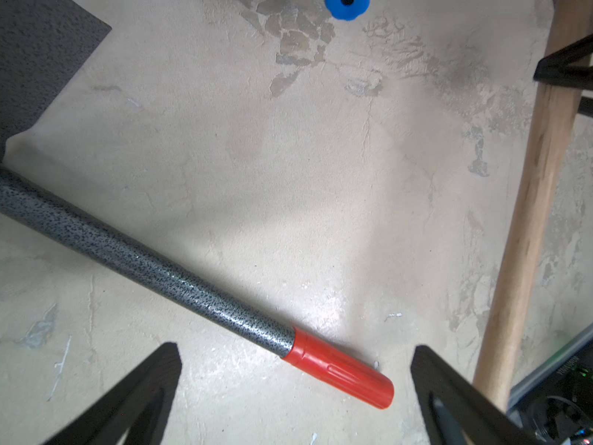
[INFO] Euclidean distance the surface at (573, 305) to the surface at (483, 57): 32 centimeters.
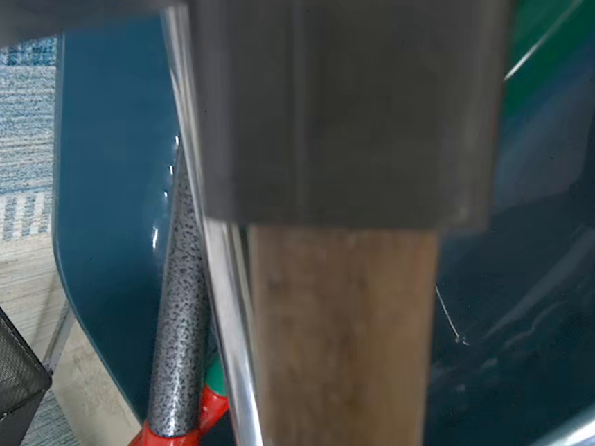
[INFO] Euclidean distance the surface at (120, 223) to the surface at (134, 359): 9 centimeters.
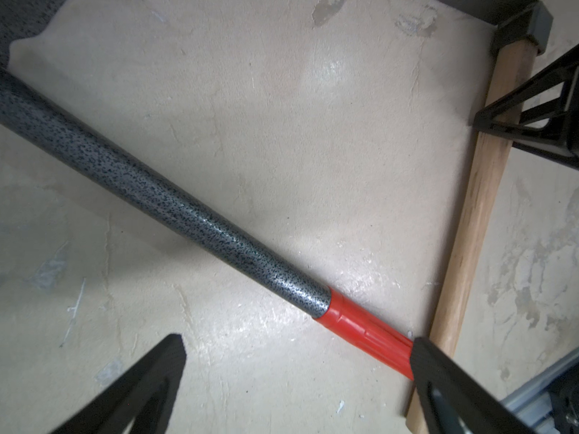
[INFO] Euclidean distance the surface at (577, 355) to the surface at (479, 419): 37 centimeters.
